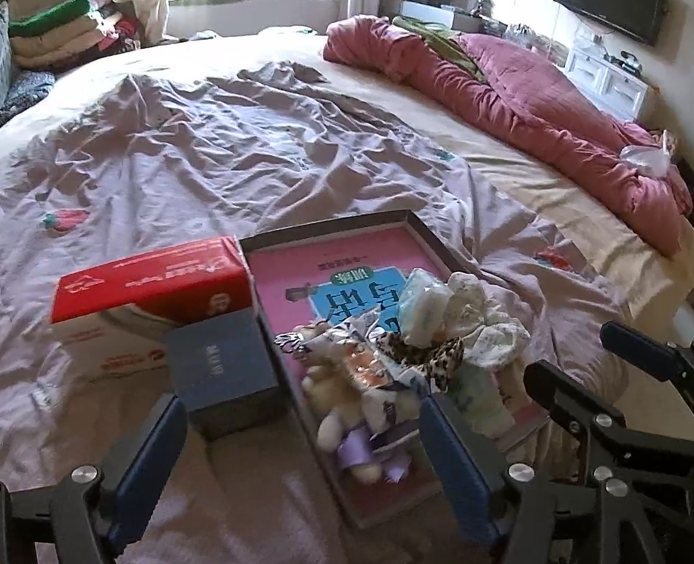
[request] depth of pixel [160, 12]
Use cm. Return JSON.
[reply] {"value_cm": 170.8}
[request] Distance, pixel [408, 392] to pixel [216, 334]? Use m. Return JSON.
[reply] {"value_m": 0.150}
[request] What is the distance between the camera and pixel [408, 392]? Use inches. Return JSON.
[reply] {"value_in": 9.5}
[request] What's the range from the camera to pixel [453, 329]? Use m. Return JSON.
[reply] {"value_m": 0.300}
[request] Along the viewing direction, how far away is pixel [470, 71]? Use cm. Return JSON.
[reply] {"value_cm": 96.3}
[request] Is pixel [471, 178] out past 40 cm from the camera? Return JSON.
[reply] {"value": true}
